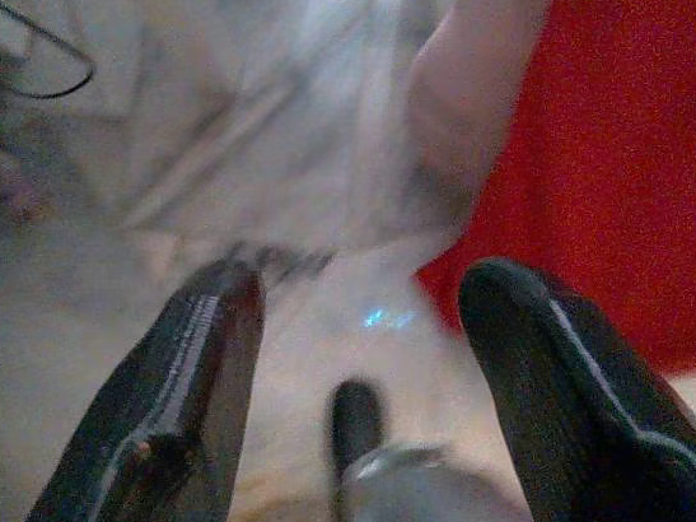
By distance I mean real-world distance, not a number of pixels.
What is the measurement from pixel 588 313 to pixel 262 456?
24.49 inches

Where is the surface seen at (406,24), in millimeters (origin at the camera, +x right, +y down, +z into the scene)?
(77, -311, 668)

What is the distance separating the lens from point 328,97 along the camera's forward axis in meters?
0.661

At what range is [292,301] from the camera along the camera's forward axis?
0.646m

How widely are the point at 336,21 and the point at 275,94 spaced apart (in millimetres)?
128

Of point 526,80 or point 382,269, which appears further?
point 382,269

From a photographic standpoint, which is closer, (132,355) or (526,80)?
(132,355)

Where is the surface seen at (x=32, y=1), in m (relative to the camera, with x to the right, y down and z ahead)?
(-0.418, -0.343, 0.651)

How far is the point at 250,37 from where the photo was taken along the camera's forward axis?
661 millimetres

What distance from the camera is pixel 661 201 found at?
0.358 m

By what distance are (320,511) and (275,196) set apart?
391mm

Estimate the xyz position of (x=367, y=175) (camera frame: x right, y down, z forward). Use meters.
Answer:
(0.024, -0.110, 0.656)

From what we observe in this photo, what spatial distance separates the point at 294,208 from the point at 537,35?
0.398m

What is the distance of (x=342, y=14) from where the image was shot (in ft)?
2.189

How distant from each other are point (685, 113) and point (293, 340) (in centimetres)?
46.9

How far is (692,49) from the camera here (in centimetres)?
27.4

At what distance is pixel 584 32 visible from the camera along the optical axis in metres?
0.283

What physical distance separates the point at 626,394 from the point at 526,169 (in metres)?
0.335

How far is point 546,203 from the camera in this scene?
0.379m

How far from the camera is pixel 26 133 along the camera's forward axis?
66.0cm

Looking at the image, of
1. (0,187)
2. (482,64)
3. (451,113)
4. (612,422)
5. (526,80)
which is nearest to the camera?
(612,422)

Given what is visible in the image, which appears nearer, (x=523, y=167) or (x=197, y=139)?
(x=523, y=167)

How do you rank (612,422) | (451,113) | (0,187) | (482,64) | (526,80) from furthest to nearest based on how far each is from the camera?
(0,187)
(451,113)
(482,64)
(526,80)
(612,422)
